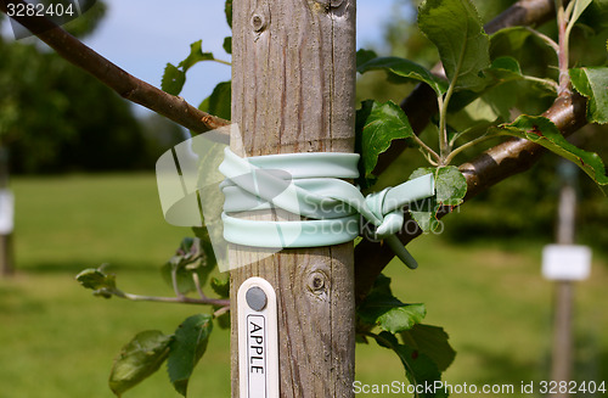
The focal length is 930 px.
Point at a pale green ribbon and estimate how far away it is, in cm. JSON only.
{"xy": [311, 202], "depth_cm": 54.2}
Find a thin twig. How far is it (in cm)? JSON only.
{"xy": [172, 300], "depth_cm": 64.6}
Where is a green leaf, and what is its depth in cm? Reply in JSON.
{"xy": [404, 71], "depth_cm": 61.4}
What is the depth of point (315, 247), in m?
0.547
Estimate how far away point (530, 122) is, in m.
0.567
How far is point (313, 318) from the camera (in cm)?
54.5
